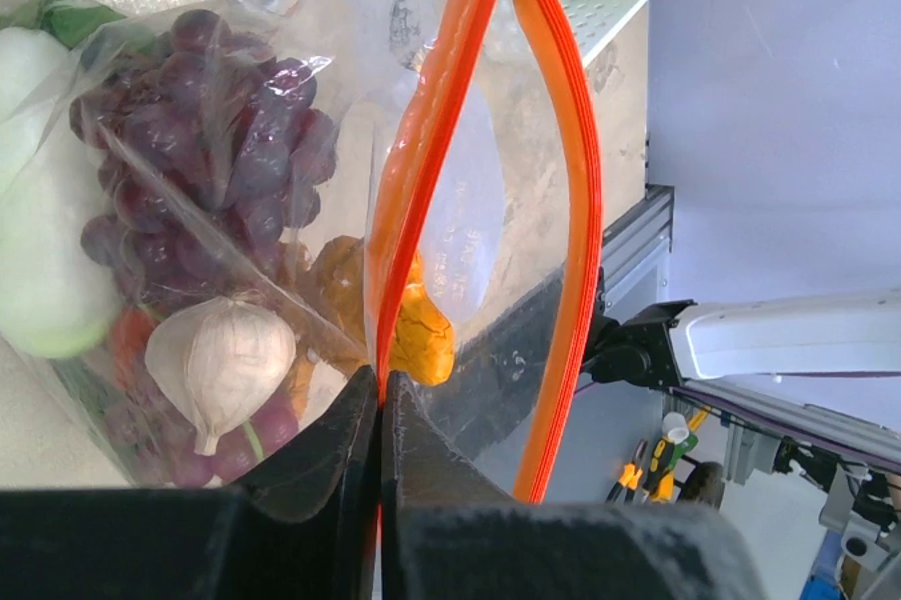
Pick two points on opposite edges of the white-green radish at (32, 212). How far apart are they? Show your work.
Physical size ≈ 13.2 cm
Endpoints: (5, 30), (55, 358)
Size in the image = √((55 - 5)² + (358 - 30)²) = 332 px
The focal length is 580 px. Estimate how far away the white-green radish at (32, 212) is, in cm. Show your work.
Distance from the camera = focal length · physical size / size in the image = 580 · 13.2 / 332 = 23.1 cm
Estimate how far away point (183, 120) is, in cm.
19.2
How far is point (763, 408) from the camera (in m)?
0.850
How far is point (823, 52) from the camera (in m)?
0.586
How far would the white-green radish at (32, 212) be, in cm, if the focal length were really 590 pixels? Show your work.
Distance from the camera = focal length · physical size / size in the image = 590 · 13.2 / 332 = 23.5 cm
